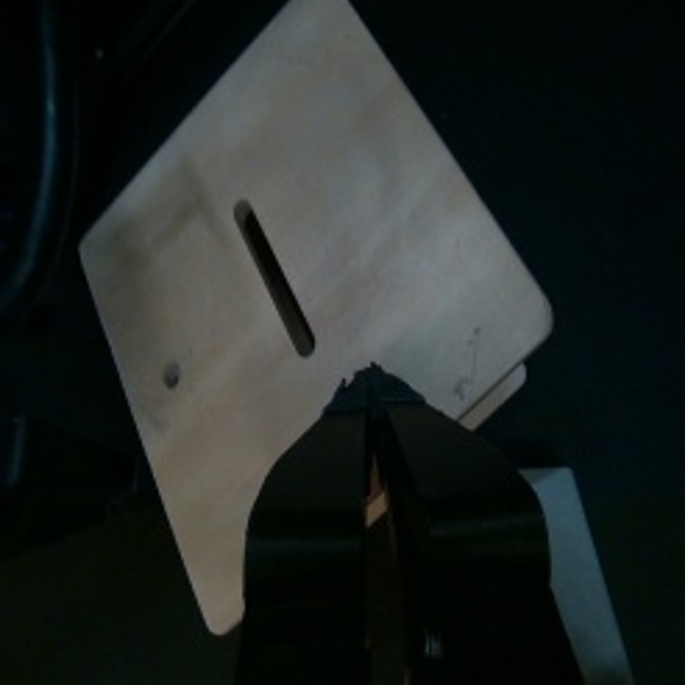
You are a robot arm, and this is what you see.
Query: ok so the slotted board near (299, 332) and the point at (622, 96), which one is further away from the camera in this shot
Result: the point at (622, 96)
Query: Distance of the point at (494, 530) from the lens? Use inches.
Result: 2.8 in
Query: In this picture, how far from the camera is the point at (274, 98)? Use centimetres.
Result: 18.3 cm
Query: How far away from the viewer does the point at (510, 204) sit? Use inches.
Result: 10.2 in
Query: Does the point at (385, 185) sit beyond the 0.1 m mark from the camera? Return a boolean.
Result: true
